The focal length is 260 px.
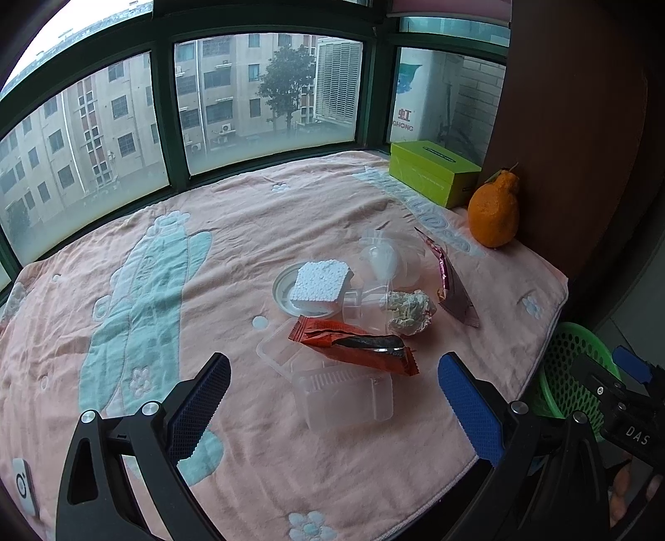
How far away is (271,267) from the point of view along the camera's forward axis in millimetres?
356

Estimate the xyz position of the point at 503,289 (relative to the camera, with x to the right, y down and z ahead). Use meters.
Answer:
(0.271, 0.010, 0.337)

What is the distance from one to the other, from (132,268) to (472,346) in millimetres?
530

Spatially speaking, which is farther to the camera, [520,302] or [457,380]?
[520,302]

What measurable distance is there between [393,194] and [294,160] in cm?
32.2

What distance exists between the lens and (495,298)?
1.065ft

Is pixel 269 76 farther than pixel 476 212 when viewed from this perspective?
Yes

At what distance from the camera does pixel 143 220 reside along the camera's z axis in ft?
1.446

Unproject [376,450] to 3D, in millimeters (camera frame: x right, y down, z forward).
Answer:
(40, 151, 193)

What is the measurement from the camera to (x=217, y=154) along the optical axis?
57.2cm

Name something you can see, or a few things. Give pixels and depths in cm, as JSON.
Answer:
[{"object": "torn wrapper", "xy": [353, 344], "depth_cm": 19.3}, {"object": "blanket", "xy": [233, 232], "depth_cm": 41.6}, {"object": "foam block", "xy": [319, 281], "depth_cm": 28.9}]

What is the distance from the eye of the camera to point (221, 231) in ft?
1.370

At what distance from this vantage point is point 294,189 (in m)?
0.530

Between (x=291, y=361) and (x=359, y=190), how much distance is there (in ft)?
1.351

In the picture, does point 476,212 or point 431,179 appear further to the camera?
point 431,179

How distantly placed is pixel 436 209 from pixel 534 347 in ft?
1.092

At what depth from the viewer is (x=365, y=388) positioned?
7.74 inches

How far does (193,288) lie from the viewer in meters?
0.320
